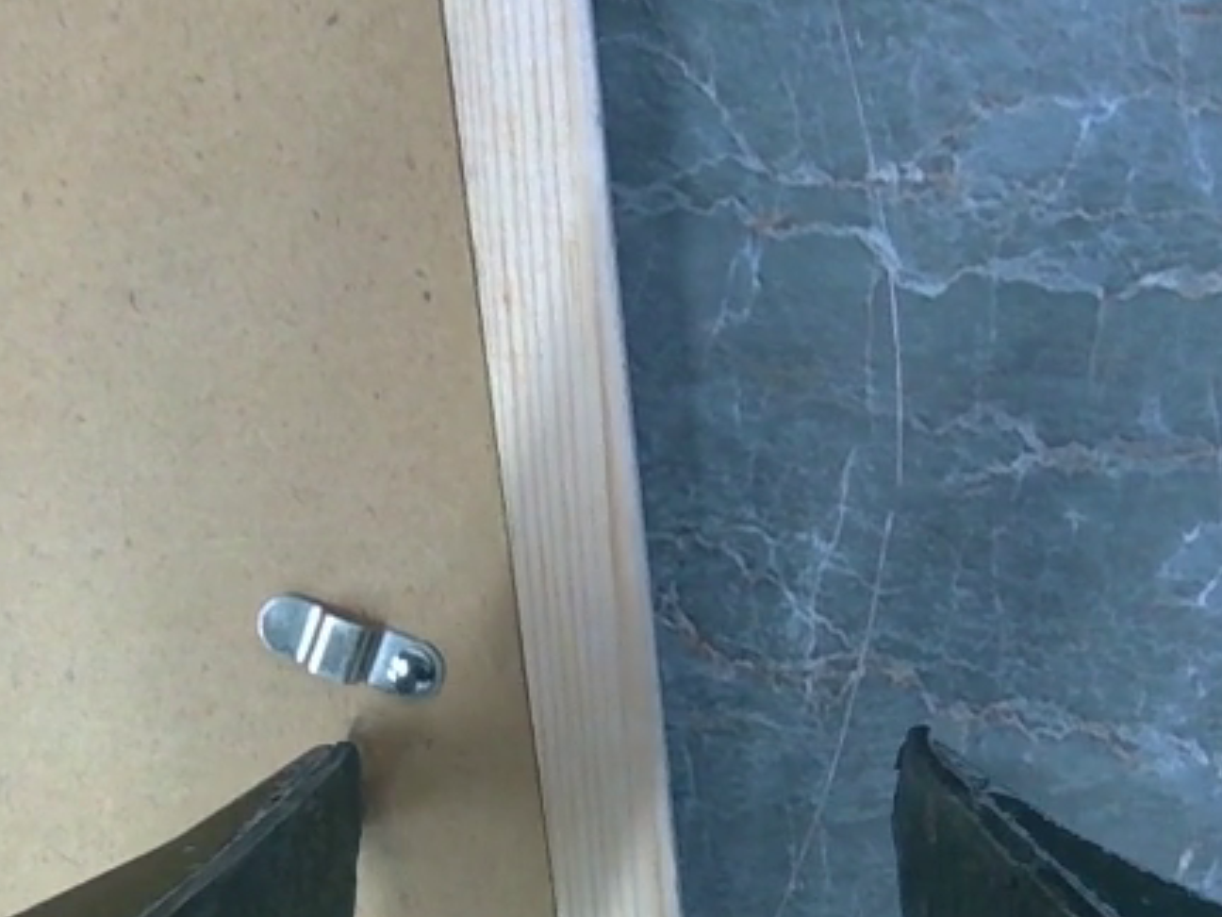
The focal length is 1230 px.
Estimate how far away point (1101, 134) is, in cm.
14.7
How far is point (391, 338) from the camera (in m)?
0.14
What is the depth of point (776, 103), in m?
0.15
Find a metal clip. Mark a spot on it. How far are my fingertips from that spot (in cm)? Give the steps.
Where the fingertips would meet: pixel (625, 768), depth ≈ 15.0 cm
Metal clip: pixel (352, 646), depth ≈ 15.1 cm
Forward = object depth − fingertip depth = 15.1 − 15.0 = 0.1 cm
Right of the fingertips ≈ -3.4 cm
Down from the fingertips ≈ -1.5 cm
Total distance = √(forward² + right² + down²) = √(0.1² + (-3.4)² + (-1.5)²) = 3.7 cm
